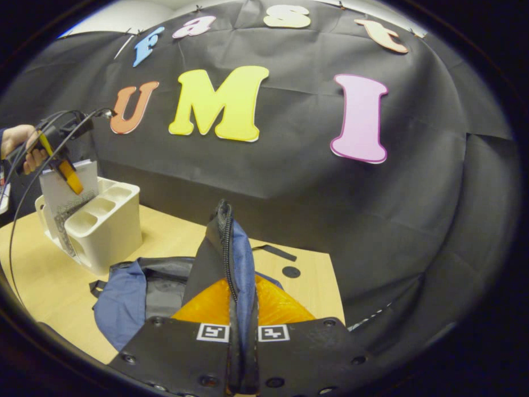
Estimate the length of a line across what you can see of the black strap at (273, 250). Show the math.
Real span ≈ 13.9 cm
Edges: (257, 246), (296, 257)
Apparent span = √((296 − 257)² + (257 − 246)²) = 41 px
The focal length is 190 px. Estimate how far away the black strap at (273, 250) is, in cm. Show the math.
Distance from the camera = focal length × real span ÷ apparent span = 190 × 13.9 ÷ 41 = 64.4 cm
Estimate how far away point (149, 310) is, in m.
0.295
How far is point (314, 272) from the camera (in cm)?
52.5
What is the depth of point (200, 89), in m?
0.535
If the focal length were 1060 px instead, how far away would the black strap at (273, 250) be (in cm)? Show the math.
Distance from the camera = focal length × real span ÷ apparent span = 1060 × 13.9 ÷ 41 = 359.4 cm
